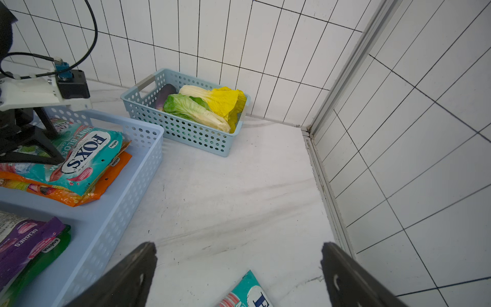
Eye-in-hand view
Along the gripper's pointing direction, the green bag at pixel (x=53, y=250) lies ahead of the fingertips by 0.102 meters.
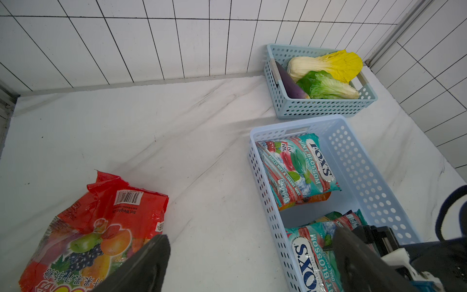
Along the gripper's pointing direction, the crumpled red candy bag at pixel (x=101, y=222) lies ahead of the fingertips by 0.112 meters.
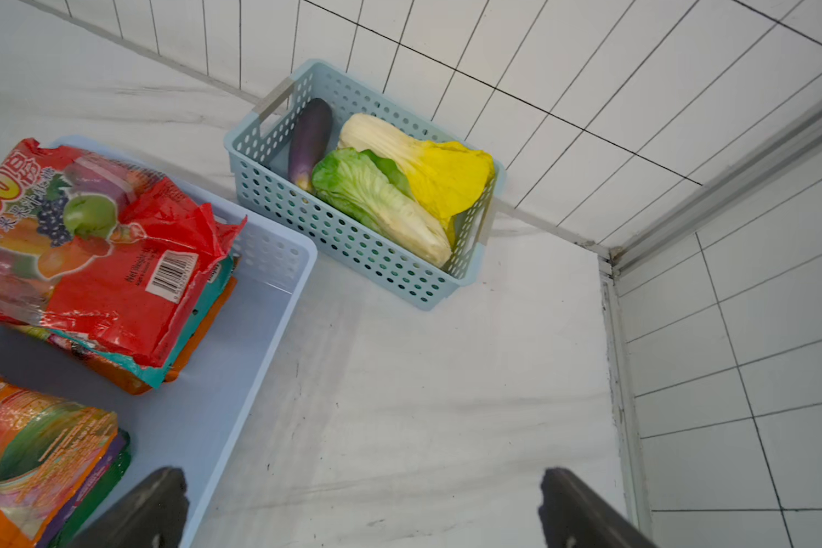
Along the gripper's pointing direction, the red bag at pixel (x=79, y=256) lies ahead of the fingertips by 0.160 meters.
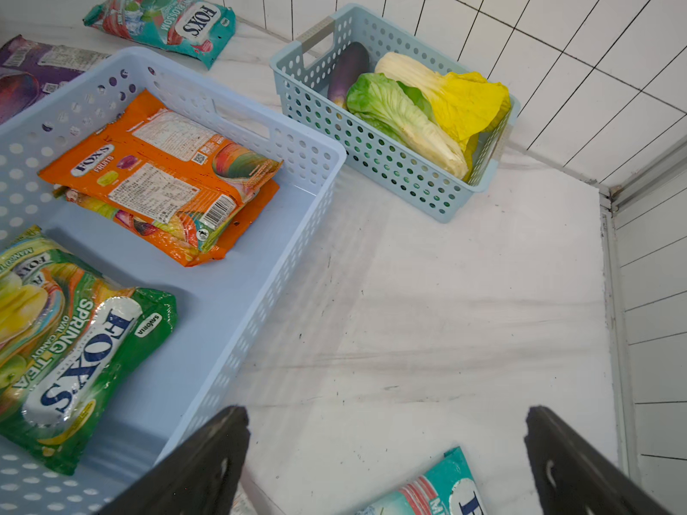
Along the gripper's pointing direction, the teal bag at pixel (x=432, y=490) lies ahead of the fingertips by 0.080 meters.
